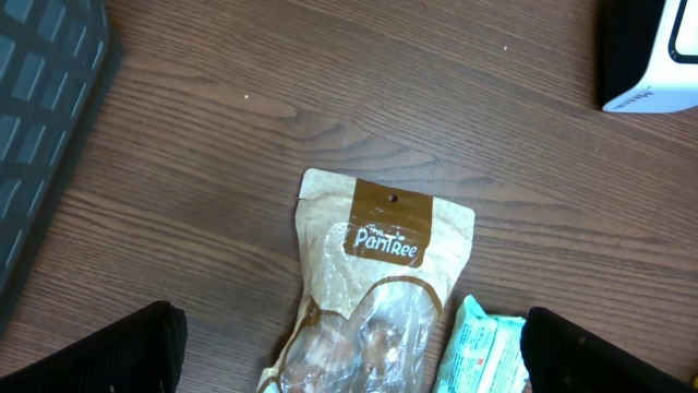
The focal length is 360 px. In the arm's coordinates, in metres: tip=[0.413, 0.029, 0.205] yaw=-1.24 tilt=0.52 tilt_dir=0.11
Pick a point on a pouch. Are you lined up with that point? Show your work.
Pouch: pixel (375, 285)
Spot straight below the gripper: (320, 252)
Offset right in the picture ≈ 0.044 m
Offset up in the picture ≈ -0.027 m
Picture right, in the arm's axes = (cos(yaw), sin(yaw)) = (cos(-1.24), sin(-1.24)) = (0.325, -0.946)
Picture up, in the arm's axes = (-sin(yaw), cos(yaw)) = (0.946, 0.325)
Move = offset right × picture right + offset up × picture up = 0.044 × (0.325, -0.946) + (-0.027) × (0.946, 0.325) = (-0.011, -0.050) m
Goal = tip + move = (0.413, 0.029) + (-0.011, -0.050) = (0.402, -0.021) m
Length of the move = √((-0.011)² + (-0.050)²) = 0.051 m
Lined up (within 0.02 m)? 0.051 ≥ 0.02, so no
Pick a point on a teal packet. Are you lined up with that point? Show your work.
Teal packet: pixel (486, 349)
Spot straight below the gripper: (320, 252)
Offset right in the picture ≈ 0.136 m
Offset up in the picture ≈ -0.081 m
Picture right, in the arm's axes = (cos(yaw), sin(yaw)) = (cos(-1.24), sin(-1.24)) = (0.325, -0.946)
Picture up, in the arm's axes = (-sin(yaw), cos(yaw)) = (0.946, 0.325)
Move = offset right × picture right + offset up × picture up = 0.136 × (0.325, -0.946) + (-0.081) × (0.946, 0.325) = (-0.032, -0.155) m
Goal = tip + move = (0.413, 0.029) + (-0.032, -0.155) = (0.381, -0.126) m
Length of the move = √((-0.032)² + (-0.155)²) = 0.158 m
Lined up (within 0.02 m)? 0.158 ≥ 0.02, so no
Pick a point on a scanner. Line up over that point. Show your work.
Scanner: pixel (654, 55)
Spot straight below the gripper: (320, 252)
Offset right in the picture ≈ 0.255 m
Offset up in the picture ≈ 0.155 m
Picture right, in the arm's axes = (cos(yaw), sin(yaw)) = (cos(-1.24), sin(-1.24)) = (0.325, -0.946)
Picture up, in the arm's axes = (-sin(yaw), cos(yaw)) = (0.946, 0.325)
Move = offset right × picture right + offset up × picture up = 0.255 × (0.325, -0.946) + 0.155 × (0.946, 0.325) = (0.230, -0.191) m
Goal = tip + move = (0.413, 0.029) + (0.230, -0.191) = (0.643, -0.162) m
Length of the move = √(0.230² + (-0.191)²) = 0.299 m
Lined up before moving (within 0.02 m)? 0.299 ≥ 0.02, so no
